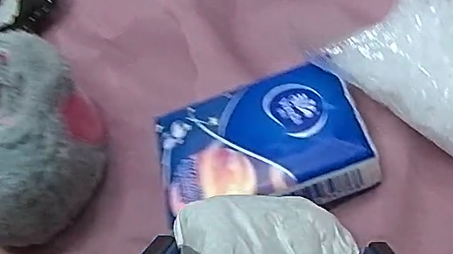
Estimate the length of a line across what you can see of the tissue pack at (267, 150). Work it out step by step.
Real size ≈ 7.0 cm
Edges: (164, 186), (361, 119)
Size in the image = √((361 − 164)² + (186 − 119)²) = 208 px
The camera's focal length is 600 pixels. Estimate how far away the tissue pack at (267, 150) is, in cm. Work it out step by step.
Distance = focal length × real size / size in the image = 600 × 7.0 / 208 = 20.2 cm
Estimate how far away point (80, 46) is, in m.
0.305
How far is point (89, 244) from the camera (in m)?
0.231
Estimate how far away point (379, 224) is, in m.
0.197
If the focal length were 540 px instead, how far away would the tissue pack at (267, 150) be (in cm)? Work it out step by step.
Distance = focal length × real size / size in the image = 540 × 7.0 / 208 = 18.2 cm
